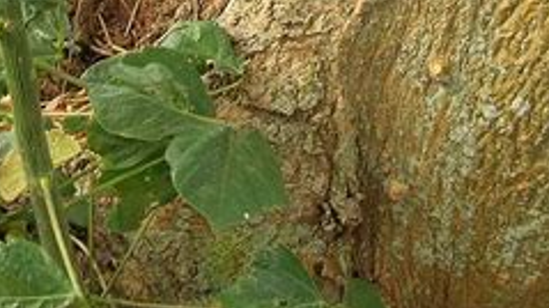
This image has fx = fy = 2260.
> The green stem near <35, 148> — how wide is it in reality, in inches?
0.7 inches
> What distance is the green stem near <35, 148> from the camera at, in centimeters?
138.8 centimeters
